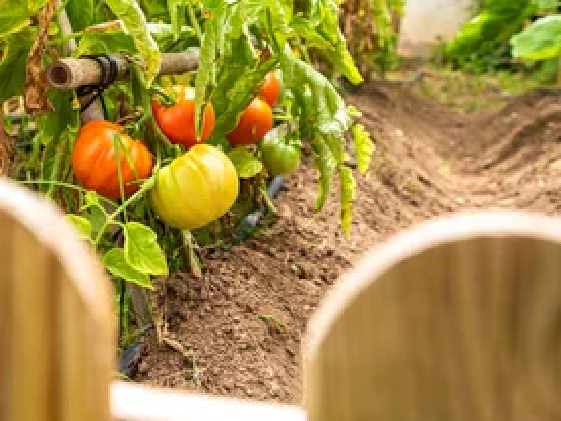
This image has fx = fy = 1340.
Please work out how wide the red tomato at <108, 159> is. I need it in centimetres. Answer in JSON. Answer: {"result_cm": 7.7}
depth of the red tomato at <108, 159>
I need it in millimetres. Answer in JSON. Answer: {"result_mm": 1354}
